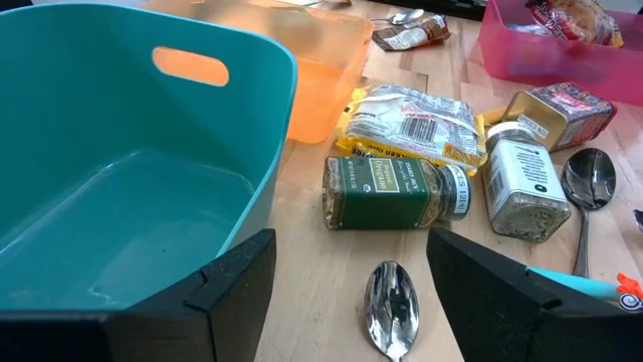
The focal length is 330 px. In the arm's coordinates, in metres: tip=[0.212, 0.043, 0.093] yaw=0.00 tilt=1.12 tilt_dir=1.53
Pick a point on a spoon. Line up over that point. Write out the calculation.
Spoon: at (392, 311)
Going straight down, the gripper lands at: (327, 352)
Gap right in the image ≈ 0.039 m
Gap up in the image ≈ 0.020 m
Image right, in the arm's axes = (cos(yaw), sin(yaw)) = (cos(0.00), sin(0.00)) = (1.000, 0.000)
Image up, in the arm's axes = (-sin(yaw), cos(yaw)) = (0.000, 1.000)
Move = gap right · image right + gap up · image up = 0.039 · (1.000, 0.000) + 0.020 · (0.000, 1.000) = (0.039, 0.020) m
Target = tip + move = (0.212, 0.043) + (0.039, 0.020) = (0.251, 0.063) m
Length of the move = √(0.039² + 0.020²) = 0.044 m
Already lined up (within 0.02 m)? 0.044 ≥ 0.02, so no
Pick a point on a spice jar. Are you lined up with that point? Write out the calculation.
Spice jar: at (527, 206)
Going straight down, the gripper lands at: (327, 352)
Gap right in the image ≈ 0.148 m
Gap up in the image ≈ 0.092 m
Image right, in the arm's axes = (cos(yaw), sin(yaw)) = (cos(0.00), sin(0.00)) = (1.000, 0.000)
Image up, in the arm's axes = (-sin(yaw), cos(yaw)) = (0.000, 1.000)
Move = gap right · image right + gap up · image up = 0.148 · (1.000, 0.000) + 0.092 · (0.000, 1.000) = (0.148, 0.092) m
Target = tip + move = (0.212, 0.043) + (0.148, 0.092) = (0.360, 0.135) m
Length of the move = √(0.148² + 0.092²) = 0.174 m
Lined up (within 0.02 m)? 0.174 ≥ 0.02, so no
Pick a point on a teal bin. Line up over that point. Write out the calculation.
Teal bin: at (142, 147)
Going straight down, the gripper lands at: (327, 352)
Gap right in the image ≈ -0.162 m
Gap up in the image ≈ 0.158 m
Image right, in the arm's axes = (cos(yaw), sin(yaw)) = (cos(0.00), sin(0.00)) = (1.000, 0.000)
Image up, in the arm's axes = (-sin(yaw), cos(yaw)) = (0.000, 1.000)
Move = gap right · image right + gap up · image up = -0.162 · (1.000, 0.000) + 0.158 · (0.000, 1.000) = (-0.162, 0.158) m
Target = tip + move = (0.212, 0.043) + (-0.162, 0.158) = (0.050, 0.201) m
Length of the move = √((-0.162)² + 0.158²) = 0.226 m
Already lined up (within 0.02 m)? 0.226 ≥ 0.02, so no
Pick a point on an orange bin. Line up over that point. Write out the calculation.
Orange bin: at (325, 35)
Going straight down, the gripper lands at: (327, 352)
Gap right in the image ≈ -0.002 m
Gap up in the image ≈ 0.369 m
Image right, in the arm's axes = (cos(yaw), sin(yaw)) = (cos(0.00), sin(0.00)) = (1.000, 0.000)
Image up, in the arm's axes = (-sin(yaw), cos(yaw)) = (0.000, 1.000)
Move = gap right · image right + gap up · image up = -0.002 · (1.000, 0.000) + 0.369 · (0.000, 1.000) = (-0.002, 0.369) m
Target = tip + move = (0.212, 0.043) + (-0.002, 0.369) = (0.210, 0.412) m
Length of the move = √((-0.002)² + 0.369²) = 0.369 m
Already lined up (within 0.02 m)? 0.369 ≥ 0.02, so no
